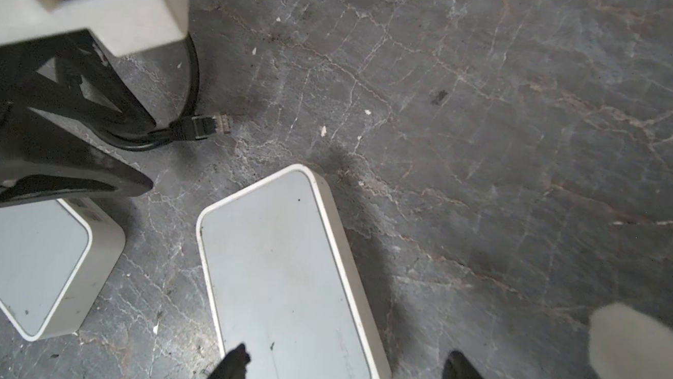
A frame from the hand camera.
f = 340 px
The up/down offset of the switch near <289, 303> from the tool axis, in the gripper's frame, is 3 cm down.
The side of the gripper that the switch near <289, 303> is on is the left.
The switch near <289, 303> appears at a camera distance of 16 cm.
